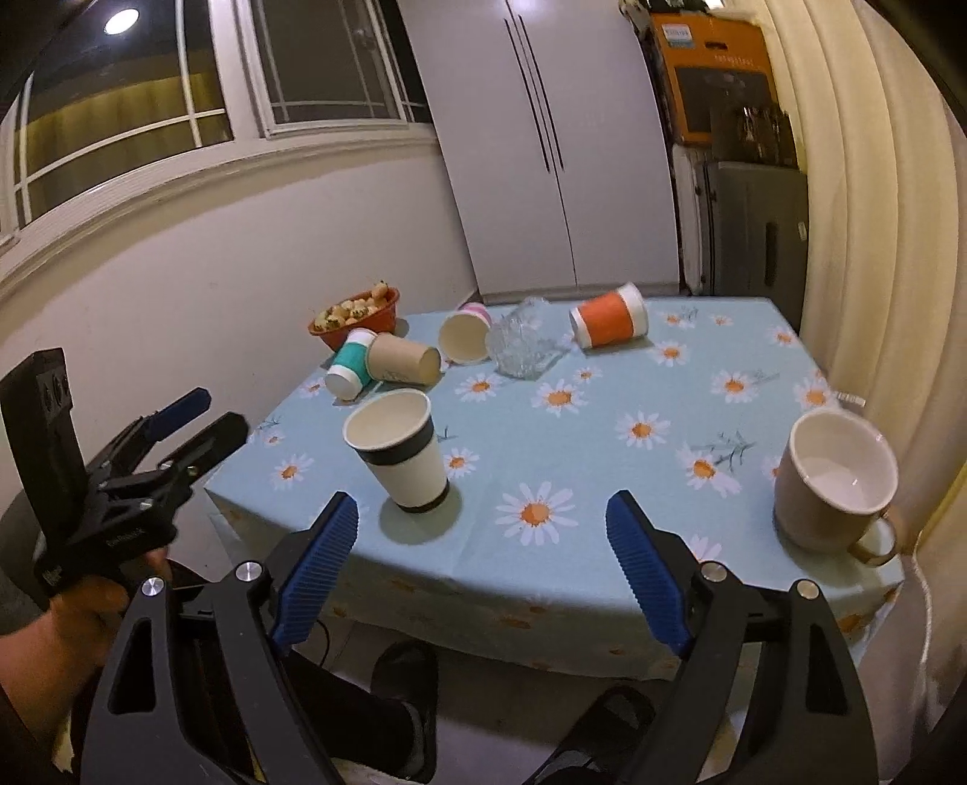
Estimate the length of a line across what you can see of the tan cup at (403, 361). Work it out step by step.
Physical span ≈ 10.4 cm
Opposite edges: (368, 352), (440, 372)
Apparent span = √((440 - 368)² + (372 - 352)²) = 75 px
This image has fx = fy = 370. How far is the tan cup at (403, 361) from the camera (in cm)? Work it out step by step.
Distance = focal length · physical span / apparent span = 370 · 10.4 / 75 = 51.3 cm
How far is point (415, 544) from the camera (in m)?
0.288
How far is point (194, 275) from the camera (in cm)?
59.7
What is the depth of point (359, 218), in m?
1.081
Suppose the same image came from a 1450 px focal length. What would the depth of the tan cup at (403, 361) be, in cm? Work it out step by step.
Distance = focal length · physical span / apparent span = 1450 · 10.4 / 75 = 201.1 cm
